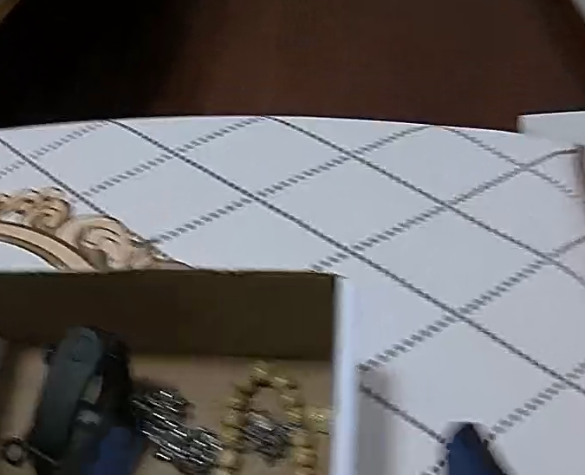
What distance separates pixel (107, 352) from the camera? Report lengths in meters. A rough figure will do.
around 0.19 m
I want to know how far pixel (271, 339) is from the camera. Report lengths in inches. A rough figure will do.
around 9 in
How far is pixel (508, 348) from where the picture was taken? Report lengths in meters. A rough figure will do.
around 0.23 m
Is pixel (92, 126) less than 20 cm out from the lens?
no
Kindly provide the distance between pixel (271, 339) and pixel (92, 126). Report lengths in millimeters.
around 210 mm
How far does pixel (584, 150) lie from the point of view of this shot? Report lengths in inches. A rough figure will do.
around 13 in
